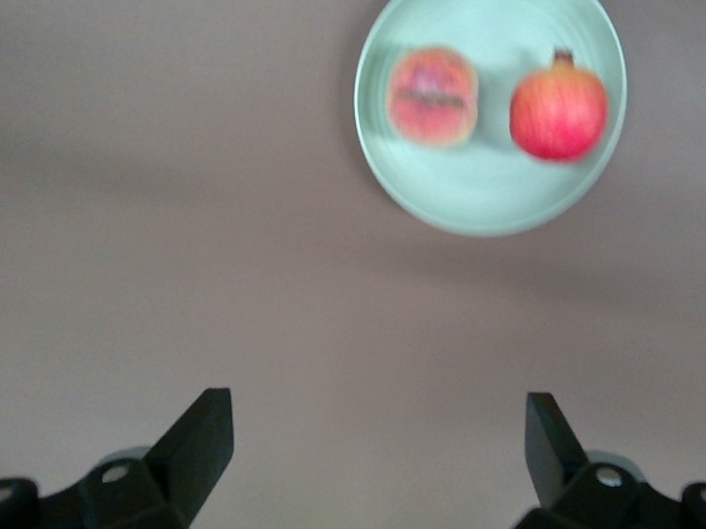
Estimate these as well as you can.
Horizontal and vertical move so the jaws point at the green plate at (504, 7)? Round it. Don't use digits.
Answer: eight centimetres right and twenty centimetres up
Would the green plate remain out ahead of the end effector after it moves 50 centimetres forward? Write 1 for yes and 0 for no.
Answer: 0
sideways + vertical offset from gripper axis to the fruit at (560, 102)
Round it. Don't use digits.
Answer: twelve centimetres right and twelve centimetres up
how far till the fingertips are even with the fruit at (560, 102)
Round it. Don't use digits.
Answer: twenty-two centimetres
